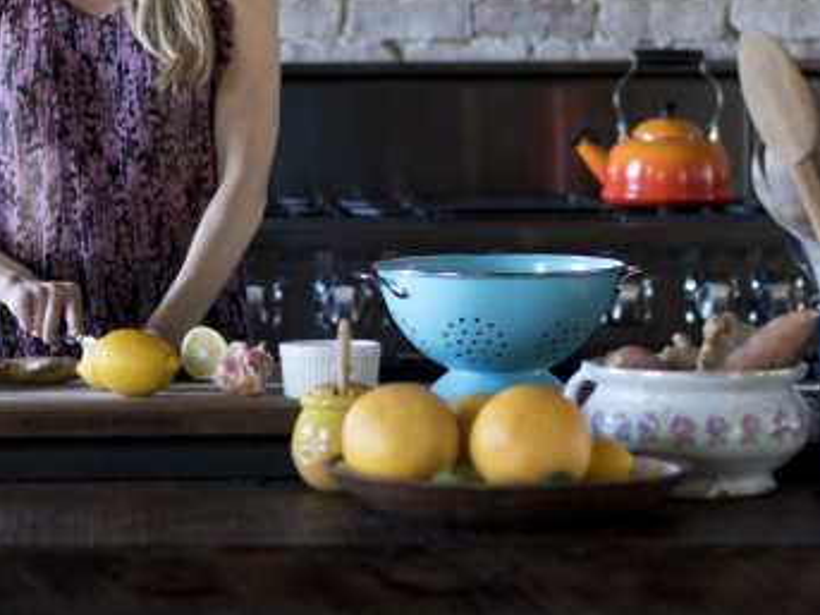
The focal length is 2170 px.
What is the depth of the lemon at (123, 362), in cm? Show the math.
Edge pixels: (79, 364), (179, 364)
True size ~ 8.6 cm
Size in pixels = 179 - 79 = 100 px
Distance from the camera = focal length * true size / size in pixels = 2170 * 8.6 / 100 = 186.6 cm
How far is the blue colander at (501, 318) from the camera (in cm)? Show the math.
Edge pixels: (375, 277), (626, 270)
True size ~ 20.0 cm
Size in pixels = sqrt((626 - 375)**2 + (277 - 270)**2) = 251 px
Distance from the camera = focal length * true size / size in pixels = 2170 * 20.0 / 251 = 172.9 cm
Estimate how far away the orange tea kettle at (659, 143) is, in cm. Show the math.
Edge pixels: (573, 147), (723, 148)
True size ~ 25.5 cm
Size in pixels = sqrt((723 - 573)**2 + (148 - 147)**2) = 150 px
Distance from the camera = focal length * true size / size in pixels = 2170 * 25.5 / 150 = 368.9 cm
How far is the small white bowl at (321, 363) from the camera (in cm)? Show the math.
Edge pixels: (280, 369), (379, 364)
True size ~ 8.5 cm
Size in pixels = sqrt((379 - 280)**2 + (369 - 364)**2) = 99 px
Distance from the camera = focal length * true size / size in pixels = 2170 * 8.5 / 99 = 186.3 cm
